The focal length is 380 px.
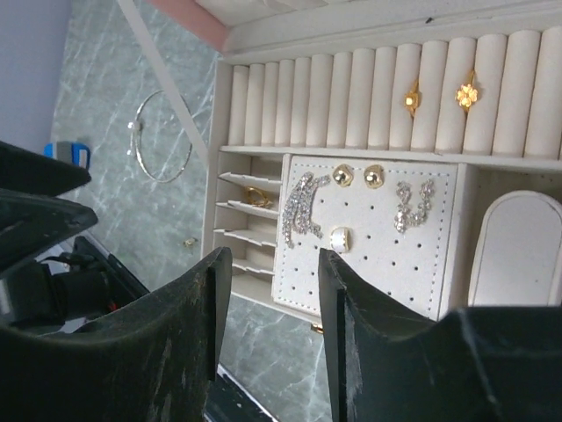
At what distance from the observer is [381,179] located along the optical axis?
20.7 centimetres

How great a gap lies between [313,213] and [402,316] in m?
0.157

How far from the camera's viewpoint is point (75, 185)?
12.33 inches

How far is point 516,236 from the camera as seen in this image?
0.161 m

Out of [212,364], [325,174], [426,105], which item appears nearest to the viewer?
[212,364]

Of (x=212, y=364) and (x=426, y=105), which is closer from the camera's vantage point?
(x=212, y=364)

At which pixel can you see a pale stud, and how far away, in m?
(339, 239), 0.220 m

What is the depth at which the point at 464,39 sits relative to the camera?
18.5cm

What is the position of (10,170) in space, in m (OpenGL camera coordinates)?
(-0.205, 0.031, -0.290)

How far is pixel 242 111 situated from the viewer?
0.910 ft

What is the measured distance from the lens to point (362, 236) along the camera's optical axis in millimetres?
215

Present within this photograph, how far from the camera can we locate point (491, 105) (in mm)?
180

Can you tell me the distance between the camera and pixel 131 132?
0.494 m

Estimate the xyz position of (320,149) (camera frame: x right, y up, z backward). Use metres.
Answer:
(0.024, 0.037, -0.230)

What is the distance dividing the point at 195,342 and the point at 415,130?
161 mm

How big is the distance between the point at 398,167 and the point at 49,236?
21.9 centimetres

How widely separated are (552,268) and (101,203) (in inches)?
21.27

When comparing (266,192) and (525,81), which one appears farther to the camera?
(266,192)
